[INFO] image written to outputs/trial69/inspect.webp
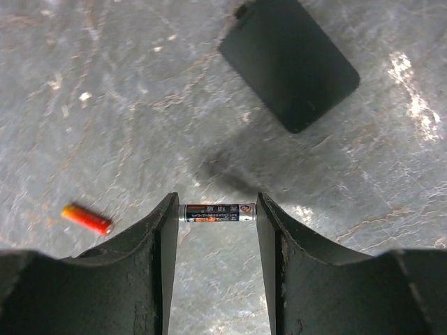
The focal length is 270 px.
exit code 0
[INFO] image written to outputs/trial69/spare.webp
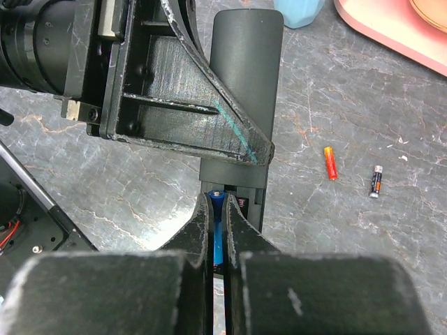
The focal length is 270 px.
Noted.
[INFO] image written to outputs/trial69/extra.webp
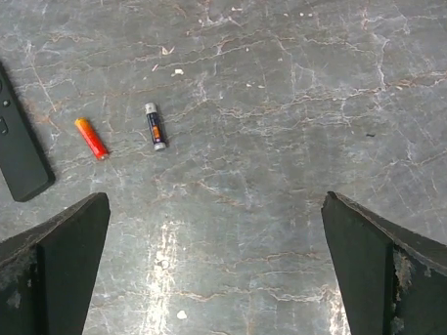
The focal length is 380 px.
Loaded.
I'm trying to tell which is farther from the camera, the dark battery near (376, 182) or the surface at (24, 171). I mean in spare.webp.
the surface at (24, 171)
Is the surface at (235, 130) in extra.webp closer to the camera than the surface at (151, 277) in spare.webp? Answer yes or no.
no
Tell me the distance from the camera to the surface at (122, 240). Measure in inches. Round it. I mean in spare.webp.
14 inches
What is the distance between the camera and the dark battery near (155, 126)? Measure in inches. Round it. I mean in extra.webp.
13 inches
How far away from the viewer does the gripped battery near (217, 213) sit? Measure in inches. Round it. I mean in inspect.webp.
6 inches
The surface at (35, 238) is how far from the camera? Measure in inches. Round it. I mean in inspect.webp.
10 inches
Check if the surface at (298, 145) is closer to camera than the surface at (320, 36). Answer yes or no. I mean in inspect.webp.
no
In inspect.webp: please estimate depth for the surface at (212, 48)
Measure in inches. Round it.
5 inches
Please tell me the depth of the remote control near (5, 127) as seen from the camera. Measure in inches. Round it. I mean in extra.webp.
14 inches
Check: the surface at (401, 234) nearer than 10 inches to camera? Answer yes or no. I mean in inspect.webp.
yes
